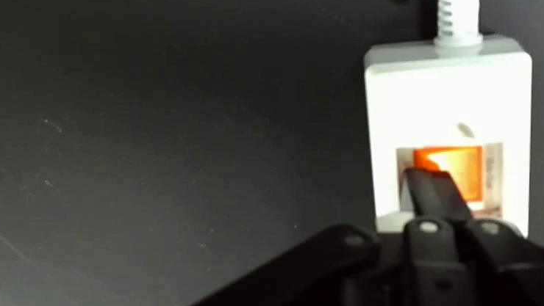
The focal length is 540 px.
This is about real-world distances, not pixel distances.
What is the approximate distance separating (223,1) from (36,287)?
0.539 feet

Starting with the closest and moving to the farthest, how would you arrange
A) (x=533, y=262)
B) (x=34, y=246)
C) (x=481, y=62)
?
1. (x=533, y=262)
2. (x=481, y=62)
3. (x=34, y=246)

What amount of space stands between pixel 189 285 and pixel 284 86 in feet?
0.34

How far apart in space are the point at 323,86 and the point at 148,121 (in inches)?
2.87

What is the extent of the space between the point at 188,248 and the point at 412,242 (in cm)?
14.4

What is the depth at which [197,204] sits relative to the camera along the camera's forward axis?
0.23 meters

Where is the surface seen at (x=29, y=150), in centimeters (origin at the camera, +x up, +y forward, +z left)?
(0.1, 24.1, 10.1)

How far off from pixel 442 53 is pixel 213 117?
95 millimetres

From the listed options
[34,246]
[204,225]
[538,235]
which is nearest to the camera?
[538,235]

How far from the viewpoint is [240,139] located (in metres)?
0.22

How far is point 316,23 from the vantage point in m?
0.20

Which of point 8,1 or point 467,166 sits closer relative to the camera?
point 467,166

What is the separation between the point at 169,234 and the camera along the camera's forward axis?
0.24 metres

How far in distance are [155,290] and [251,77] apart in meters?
0.11

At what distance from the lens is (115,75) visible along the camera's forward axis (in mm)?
221

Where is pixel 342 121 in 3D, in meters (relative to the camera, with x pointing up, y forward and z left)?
(0.012, 0.208, -0.027)

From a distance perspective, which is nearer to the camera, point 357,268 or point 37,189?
point 357,268

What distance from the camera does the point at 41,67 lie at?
0.741ft

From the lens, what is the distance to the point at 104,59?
0.22 meters

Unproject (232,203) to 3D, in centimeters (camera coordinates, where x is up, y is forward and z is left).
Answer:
(-2.1, 23.1, 1.6)

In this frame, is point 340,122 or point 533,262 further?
point 340,122

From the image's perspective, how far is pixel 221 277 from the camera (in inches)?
9.67

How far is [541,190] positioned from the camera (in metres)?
0.20
